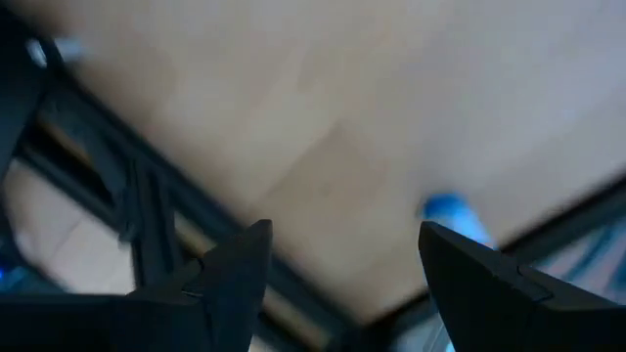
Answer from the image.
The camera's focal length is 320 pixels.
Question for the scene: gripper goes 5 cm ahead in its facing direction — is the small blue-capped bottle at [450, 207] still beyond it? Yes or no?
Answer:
yes
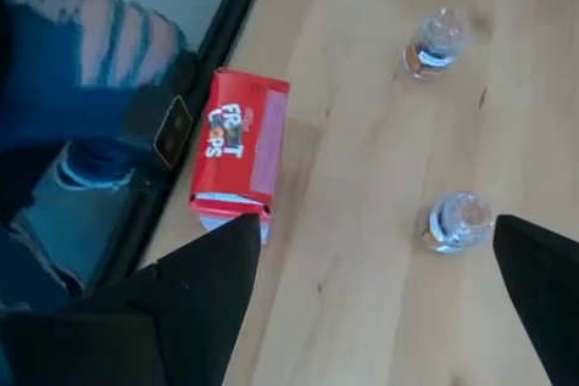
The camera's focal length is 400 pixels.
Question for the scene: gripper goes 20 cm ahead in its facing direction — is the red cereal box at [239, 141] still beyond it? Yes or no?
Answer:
no
